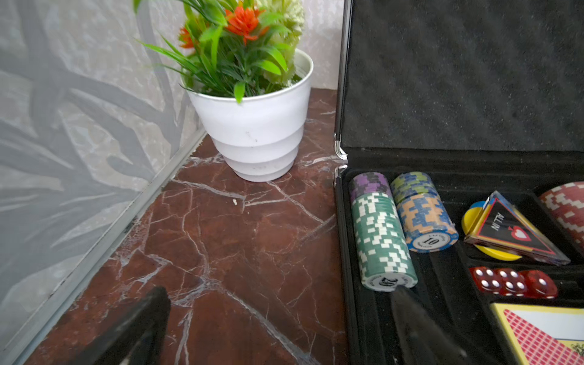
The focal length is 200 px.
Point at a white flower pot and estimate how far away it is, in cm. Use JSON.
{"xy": [254, 130], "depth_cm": 18.3}
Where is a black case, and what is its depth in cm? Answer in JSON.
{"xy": [461, 104], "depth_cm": 21.0}
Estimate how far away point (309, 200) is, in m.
0.24
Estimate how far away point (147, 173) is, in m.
0.32
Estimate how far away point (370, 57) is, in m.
0.20
